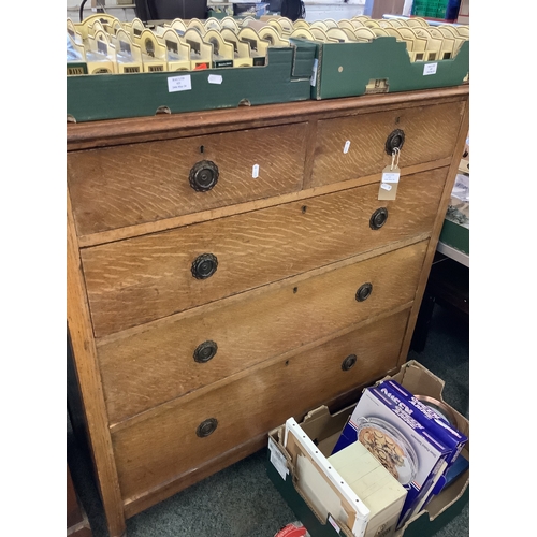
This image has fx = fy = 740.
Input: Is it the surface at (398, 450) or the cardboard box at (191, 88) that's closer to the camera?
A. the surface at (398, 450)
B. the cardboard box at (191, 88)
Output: B. the cardboard box at (191, 88)
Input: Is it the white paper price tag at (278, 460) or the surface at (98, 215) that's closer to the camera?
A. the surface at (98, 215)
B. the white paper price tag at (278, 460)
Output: A. the surface at (98, 215)
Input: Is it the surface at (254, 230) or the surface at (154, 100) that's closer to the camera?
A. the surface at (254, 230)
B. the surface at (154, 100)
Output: B. the surface at (154, 100)
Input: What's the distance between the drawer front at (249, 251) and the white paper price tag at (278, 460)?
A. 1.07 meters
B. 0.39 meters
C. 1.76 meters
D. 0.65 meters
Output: D. 0.65 meters
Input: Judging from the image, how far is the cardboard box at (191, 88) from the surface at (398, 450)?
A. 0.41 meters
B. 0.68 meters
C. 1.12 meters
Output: C. 1.12 meters
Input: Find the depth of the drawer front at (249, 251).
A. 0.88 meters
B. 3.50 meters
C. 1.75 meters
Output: C. 1.75 meters
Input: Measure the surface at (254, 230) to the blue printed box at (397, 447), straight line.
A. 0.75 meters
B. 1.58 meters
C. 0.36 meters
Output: A. 0.75 meters
